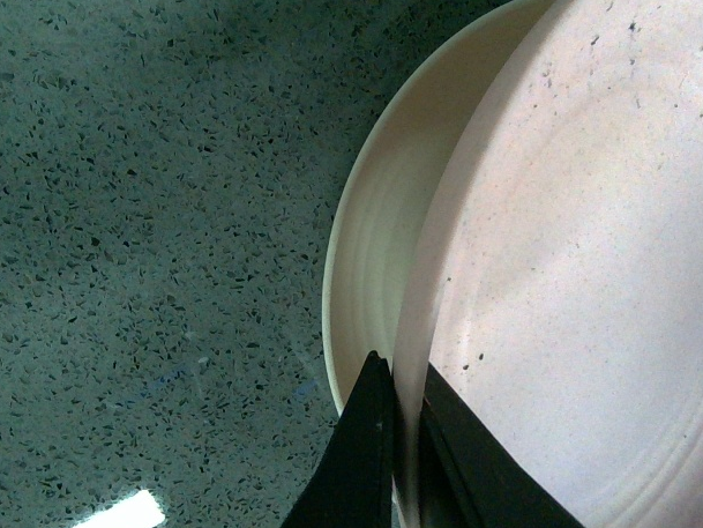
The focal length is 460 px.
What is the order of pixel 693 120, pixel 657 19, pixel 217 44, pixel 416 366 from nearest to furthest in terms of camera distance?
pixel 416 366, pixel 657 19, pixel 693 120, pixel 217 44

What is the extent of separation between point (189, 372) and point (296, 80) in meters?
0.109

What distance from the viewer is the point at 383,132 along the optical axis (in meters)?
0.148

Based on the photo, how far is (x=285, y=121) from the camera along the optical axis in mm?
160

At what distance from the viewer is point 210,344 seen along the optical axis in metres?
0.162

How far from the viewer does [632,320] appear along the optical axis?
0.441ft

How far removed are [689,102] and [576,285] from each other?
2.31 inches

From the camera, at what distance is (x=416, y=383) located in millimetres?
83

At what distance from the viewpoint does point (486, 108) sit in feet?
0.246

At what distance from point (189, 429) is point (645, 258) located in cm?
15.8

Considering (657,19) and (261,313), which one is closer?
(657,19)

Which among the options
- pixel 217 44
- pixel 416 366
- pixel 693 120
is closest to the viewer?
pixel 416 366

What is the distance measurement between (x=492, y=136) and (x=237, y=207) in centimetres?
10.4

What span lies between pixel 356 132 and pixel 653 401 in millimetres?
136

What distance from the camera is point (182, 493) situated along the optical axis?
0.541 ft

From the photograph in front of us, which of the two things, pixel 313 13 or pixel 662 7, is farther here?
pixel 313 13

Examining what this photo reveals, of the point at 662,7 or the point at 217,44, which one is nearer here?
the point at 662,7

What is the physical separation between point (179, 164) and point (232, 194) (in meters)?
0.020

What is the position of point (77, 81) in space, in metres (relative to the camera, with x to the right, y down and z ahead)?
(-0.085, -0.057, 0.142)

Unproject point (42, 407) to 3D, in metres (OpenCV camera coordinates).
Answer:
(-0.102, 0.047, 0.148)

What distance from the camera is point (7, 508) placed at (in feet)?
0.487

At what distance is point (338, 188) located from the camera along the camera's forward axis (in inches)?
6.62

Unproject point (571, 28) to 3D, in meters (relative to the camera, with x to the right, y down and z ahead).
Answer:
(0.042, -0.044, 0.087)
